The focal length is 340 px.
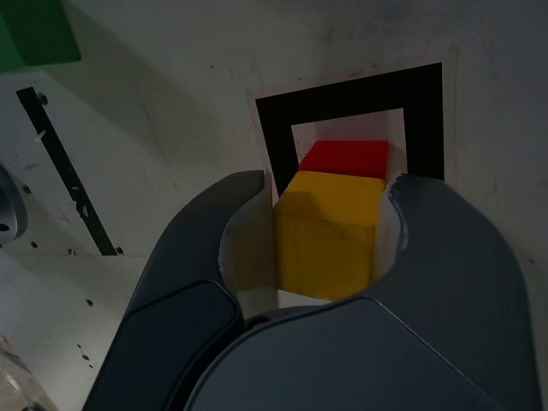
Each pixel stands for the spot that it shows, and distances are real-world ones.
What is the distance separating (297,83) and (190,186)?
10.6 centimetres

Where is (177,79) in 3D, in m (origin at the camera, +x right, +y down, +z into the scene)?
(-0.058, -0.078, 0.204)

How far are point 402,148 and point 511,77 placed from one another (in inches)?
2.20

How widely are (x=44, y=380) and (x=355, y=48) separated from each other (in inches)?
24.40

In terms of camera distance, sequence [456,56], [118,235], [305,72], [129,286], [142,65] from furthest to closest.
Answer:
[129,286], [118,235], [142,65], [305,72], [456,56]

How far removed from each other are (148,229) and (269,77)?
0.527ft

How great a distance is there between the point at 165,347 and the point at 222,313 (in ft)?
0.040

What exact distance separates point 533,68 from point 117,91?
23.2 centimetres

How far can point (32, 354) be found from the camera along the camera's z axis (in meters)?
0.473

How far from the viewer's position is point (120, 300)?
1.100ft

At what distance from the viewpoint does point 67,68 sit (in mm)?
227

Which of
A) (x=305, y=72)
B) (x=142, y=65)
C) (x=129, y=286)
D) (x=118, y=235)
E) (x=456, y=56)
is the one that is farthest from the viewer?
(x=129, y=286)

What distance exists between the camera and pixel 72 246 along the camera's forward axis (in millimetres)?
319

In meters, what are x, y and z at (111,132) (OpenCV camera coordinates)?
(-0.115, -0.053, 0.240)

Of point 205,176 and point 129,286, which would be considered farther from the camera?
point 129,286

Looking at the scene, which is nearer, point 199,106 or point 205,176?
point 199,106

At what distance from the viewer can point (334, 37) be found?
0.166m

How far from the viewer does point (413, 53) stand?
0.158 m

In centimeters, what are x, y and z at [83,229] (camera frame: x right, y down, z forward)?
(-17.2, 2.2, 30.3)

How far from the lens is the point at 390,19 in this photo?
15.5 centimetres

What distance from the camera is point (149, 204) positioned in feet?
0.853

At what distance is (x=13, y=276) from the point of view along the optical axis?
38.6 cm

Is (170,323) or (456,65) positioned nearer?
(170,323)
